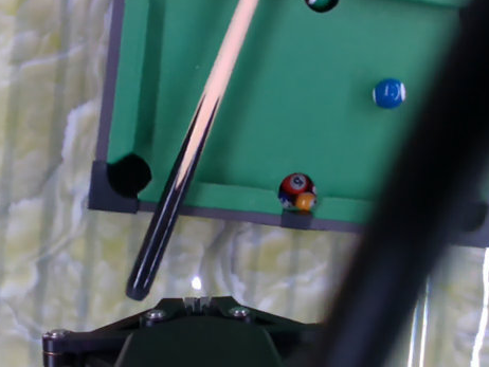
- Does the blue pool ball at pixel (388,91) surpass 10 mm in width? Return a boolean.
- true
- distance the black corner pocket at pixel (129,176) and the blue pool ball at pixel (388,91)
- 226 mm
